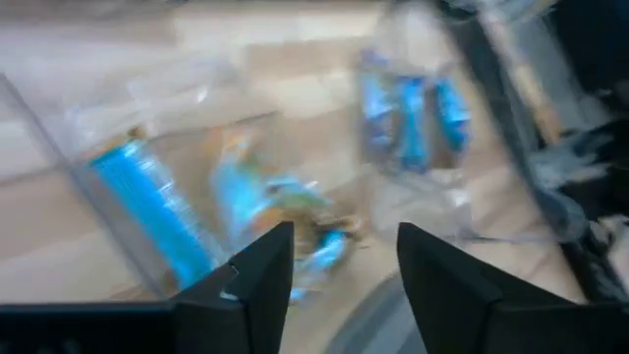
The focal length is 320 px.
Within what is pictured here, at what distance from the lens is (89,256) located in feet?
0.674

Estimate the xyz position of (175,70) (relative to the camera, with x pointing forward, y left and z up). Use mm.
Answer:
(270, 121, 94)

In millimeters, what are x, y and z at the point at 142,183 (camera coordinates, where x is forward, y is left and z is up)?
(214, 118, -2)

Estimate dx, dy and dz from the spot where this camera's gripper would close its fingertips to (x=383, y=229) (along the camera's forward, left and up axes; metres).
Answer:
(0.209, -0.056, -0.031)

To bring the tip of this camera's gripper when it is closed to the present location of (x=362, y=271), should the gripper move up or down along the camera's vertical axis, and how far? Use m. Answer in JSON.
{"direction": "down", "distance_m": 0.066}

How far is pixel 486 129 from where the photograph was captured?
0.452 metres

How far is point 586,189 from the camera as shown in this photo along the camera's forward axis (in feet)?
1.336

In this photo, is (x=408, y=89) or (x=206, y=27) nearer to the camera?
(x=206, y=27)

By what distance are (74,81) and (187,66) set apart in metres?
0.083

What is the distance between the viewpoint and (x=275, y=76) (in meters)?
0.315

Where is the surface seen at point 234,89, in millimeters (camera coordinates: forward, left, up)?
(290, 76, 82)

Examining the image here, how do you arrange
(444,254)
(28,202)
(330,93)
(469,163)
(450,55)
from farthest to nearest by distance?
(450,55)
(469,163)
(330,93)
(28,202)
(444,254)

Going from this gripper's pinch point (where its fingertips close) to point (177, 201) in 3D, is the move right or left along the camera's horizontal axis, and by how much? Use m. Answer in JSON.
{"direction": "left", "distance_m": 0.109}

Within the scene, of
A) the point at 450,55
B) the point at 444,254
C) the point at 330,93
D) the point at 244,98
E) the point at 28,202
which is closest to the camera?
the point at 444,254

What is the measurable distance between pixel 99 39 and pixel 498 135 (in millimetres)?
487

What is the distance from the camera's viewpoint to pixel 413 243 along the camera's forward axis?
0.295 feet

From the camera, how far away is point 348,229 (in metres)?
0.284

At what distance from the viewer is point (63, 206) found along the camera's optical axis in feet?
0.679

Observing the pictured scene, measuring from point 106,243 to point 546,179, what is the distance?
0.527 meters

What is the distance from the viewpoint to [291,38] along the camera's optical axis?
0.339m

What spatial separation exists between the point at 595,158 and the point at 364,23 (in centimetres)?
35.3

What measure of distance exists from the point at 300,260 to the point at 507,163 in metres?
0.354

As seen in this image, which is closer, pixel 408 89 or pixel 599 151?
pixel 408 89

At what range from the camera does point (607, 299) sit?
42.6 centimetres

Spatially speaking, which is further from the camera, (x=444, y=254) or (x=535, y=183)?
(x=535, y=183)

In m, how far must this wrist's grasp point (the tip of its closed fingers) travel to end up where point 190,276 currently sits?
0.145

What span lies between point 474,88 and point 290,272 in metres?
0.470
